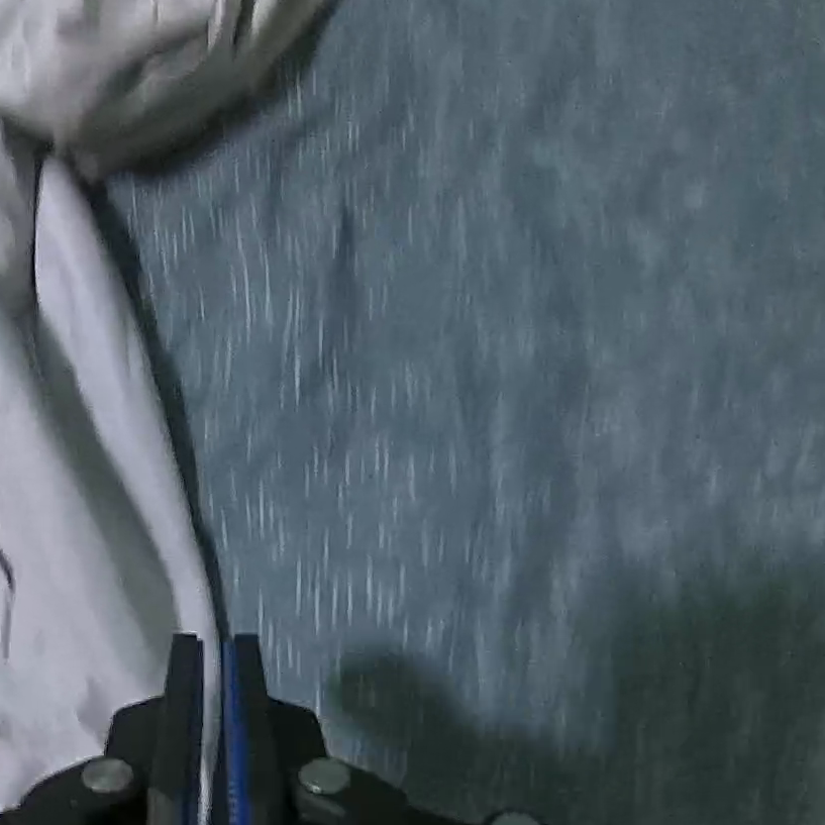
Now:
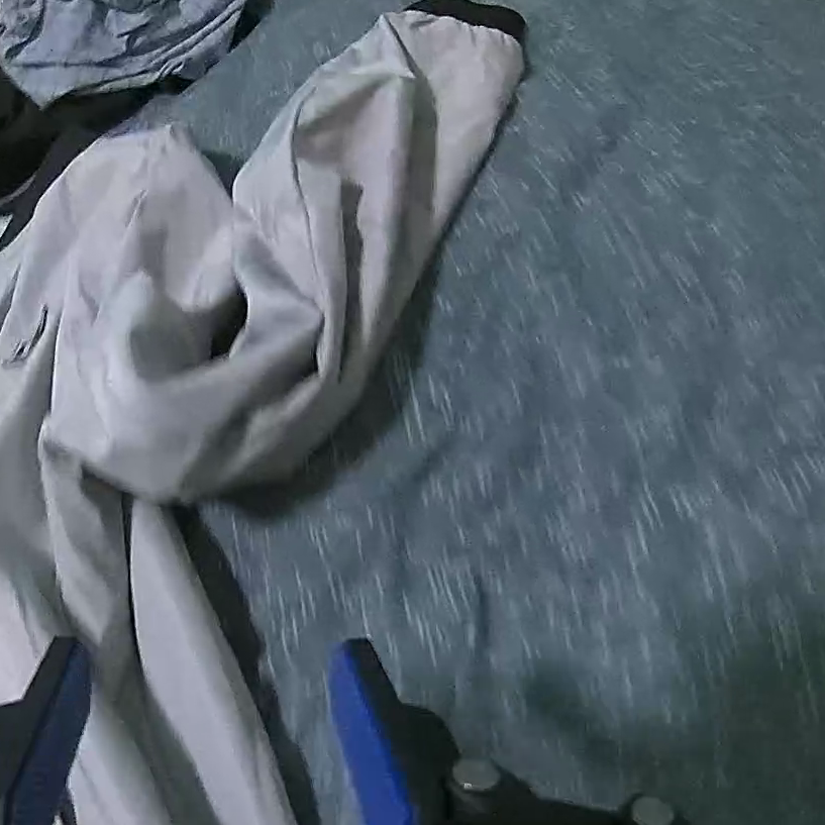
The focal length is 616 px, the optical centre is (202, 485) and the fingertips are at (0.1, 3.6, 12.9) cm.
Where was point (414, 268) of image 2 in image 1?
[310, 3]
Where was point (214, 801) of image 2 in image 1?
[82, 385]
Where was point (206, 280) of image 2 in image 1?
[131, 15]
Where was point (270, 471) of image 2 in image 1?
[166, 132]
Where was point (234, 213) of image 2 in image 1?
out of view
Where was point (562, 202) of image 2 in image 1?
out of view
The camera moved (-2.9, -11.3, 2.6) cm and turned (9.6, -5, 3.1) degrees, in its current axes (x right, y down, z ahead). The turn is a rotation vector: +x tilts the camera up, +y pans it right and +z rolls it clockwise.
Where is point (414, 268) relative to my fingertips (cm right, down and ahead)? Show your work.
In image 1: (310, 3)
Lens distortion: too large to triangulate
Depth by eye ~ 25.5 cm
Right of the camera ~ 9.6 cm
Down from the camera ~ -9.9 cm
Offset = (right, down, depth) - fingertips = (9.6, -9.9, 25.5) - (0.1, 3.6, 12.9) = (9.5, -13.5, 12.6) cm
Would the fingertips close on that exact spot? no
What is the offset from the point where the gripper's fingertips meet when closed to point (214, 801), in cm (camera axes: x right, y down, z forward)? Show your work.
In image 1: (82, 385)
Lens distortion: too large to triangulate
Depth by eye ~ 20.9 cm
Right of the camera ~ 0.4 cm
Down from the camera ~ 11.8 cm
Offset = (right, down, depth) - fingertips = (0.4, 11.8, 20.9) - (0.1, 3.6, 12.9) = (0.3, 8.2, 8.0) cm
Would the fingertips close on that exact spot? no
